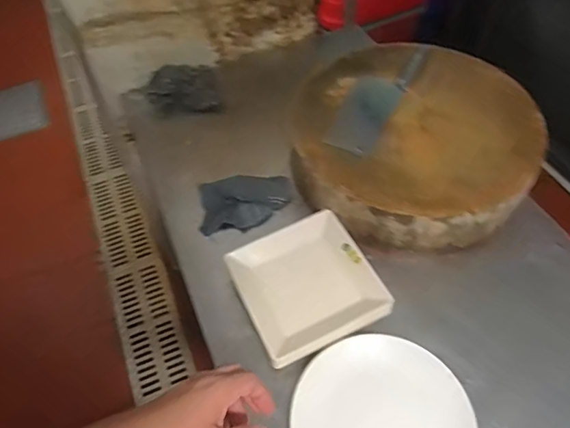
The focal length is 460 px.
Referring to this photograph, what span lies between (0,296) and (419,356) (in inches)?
61.87

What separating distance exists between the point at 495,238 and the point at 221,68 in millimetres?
688

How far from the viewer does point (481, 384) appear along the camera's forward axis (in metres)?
0.63

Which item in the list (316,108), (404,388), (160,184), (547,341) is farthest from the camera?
(160,184)

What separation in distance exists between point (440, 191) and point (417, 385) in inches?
11.31

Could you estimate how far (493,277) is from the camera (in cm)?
73.4

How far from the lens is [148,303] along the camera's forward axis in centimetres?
170.9

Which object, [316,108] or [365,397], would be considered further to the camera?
[316,108]

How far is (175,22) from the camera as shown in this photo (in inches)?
39.13

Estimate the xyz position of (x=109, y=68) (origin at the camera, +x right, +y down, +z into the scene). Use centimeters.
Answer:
(-37.9, -31.4, 100.1)

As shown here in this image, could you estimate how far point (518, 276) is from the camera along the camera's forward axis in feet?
2.37

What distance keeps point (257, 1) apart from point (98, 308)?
1.29 m

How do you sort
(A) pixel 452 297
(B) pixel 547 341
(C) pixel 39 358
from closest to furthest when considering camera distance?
(B) pixel 547 341
(A) pixel 452 297
(C) pixel 39 358

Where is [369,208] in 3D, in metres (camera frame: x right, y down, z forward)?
(0.128, -0.008, 0.702)

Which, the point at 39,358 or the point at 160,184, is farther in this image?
the point at 39,358

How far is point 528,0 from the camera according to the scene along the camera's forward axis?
68.31 inches

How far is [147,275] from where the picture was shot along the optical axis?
1.78 metres

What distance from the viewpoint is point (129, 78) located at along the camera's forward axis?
1029 mm

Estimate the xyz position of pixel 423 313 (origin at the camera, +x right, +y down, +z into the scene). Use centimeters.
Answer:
(22.1, 15.9, 74.4)

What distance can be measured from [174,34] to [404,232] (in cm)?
66.7

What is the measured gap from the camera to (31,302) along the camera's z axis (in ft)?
5.55

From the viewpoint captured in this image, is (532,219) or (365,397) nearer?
(365,397)

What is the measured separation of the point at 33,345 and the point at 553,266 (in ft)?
5.53
